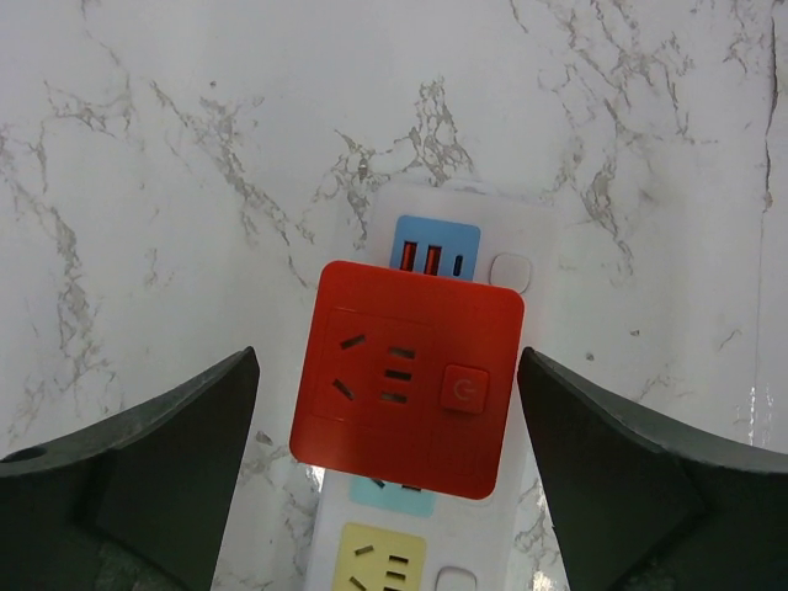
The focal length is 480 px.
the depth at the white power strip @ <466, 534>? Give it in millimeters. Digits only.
188
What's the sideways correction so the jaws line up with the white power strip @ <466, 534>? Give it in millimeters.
31 right
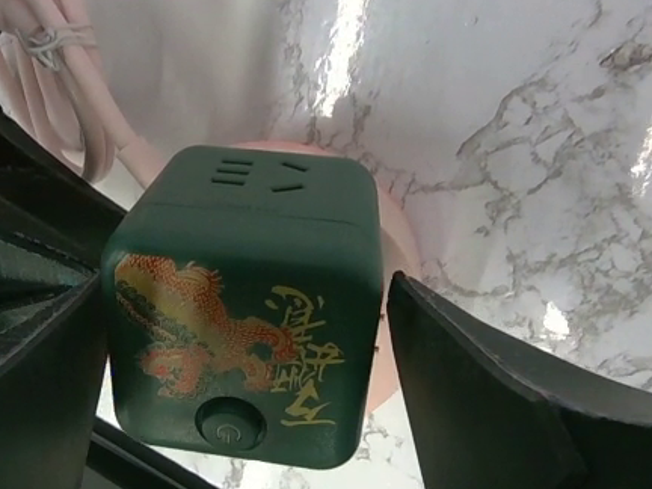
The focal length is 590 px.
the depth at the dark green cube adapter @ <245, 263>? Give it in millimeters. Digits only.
113
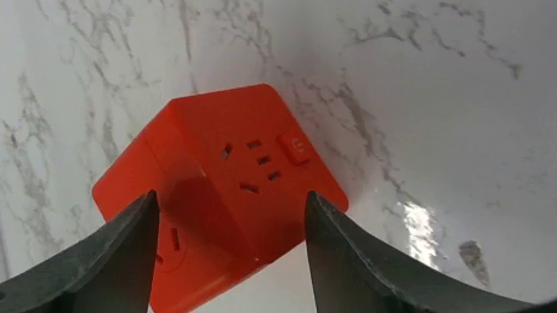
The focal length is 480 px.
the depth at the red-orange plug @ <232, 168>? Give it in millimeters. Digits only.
147
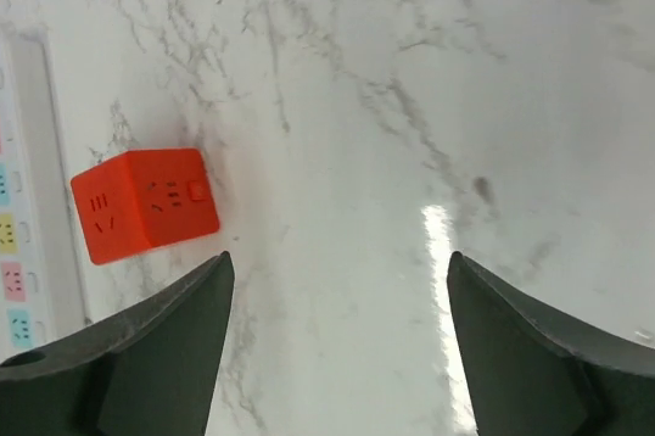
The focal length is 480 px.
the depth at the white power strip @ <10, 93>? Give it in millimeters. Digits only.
374
